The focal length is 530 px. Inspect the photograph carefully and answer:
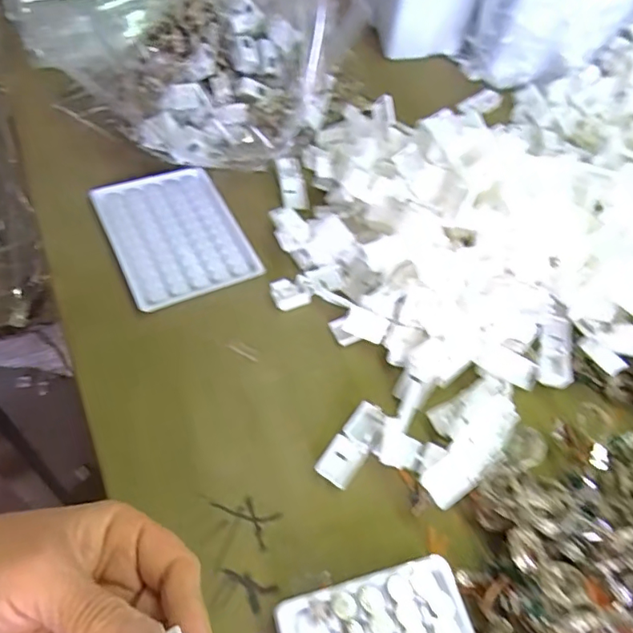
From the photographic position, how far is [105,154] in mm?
443

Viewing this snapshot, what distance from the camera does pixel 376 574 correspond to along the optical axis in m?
0.279

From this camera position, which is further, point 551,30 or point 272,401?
point 551,30

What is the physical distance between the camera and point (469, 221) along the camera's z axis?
369mm

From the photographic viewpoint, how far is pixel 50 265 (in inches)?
16.16

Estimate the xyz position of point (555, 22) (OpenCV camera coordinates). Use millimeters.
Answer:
(245, -300, 543)

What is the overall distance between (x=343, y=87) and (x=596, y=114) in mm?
259

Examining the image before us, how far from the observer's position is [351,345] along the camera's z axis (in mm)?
374

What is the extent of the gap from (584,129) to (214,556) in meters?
0.523

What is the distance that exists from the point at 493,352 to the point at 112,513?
9.96 inches

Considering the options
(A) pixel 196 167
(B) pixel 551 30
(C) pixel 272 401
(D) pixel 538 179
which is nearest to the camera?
(C) pixel 272 401

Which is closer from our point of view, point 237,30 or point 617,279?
point 617,279

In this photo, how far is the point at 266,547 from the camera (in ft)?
0.974

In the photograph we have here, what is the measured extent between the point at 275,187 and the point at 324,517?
0.271 m

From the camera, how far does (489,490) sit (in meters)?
0.304

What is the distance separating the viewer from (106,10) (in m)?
0.573

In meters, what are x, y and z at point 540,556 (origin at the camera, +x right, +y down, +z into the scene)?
(0.115, 0.123, 0.273)

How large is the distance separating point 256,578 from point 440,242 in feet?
0.800

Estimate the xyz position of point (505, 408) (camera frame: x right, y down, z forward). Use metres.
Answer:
(0.118, 0.057, 0.333)

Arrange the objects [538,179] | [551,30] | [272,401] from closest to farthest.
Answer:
[272,401]
[538,179]
[551,30]

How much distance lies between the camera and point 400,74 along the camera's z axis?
0.636 meters

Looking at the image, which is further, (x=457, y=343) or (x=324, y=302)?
(x=324, y=302)

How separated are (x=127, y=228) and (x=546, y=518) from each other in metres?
0.350
